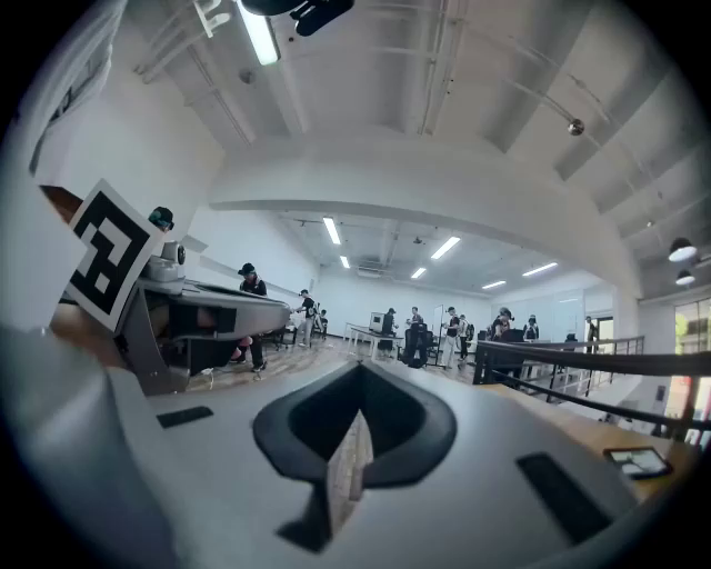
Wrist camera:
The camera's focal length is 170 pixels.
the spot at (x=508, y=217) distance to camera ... 4.7 ft
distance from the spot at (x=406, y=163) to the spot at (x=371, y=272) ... 13.0 ft
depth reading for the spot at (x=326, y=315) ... 17.5 ft
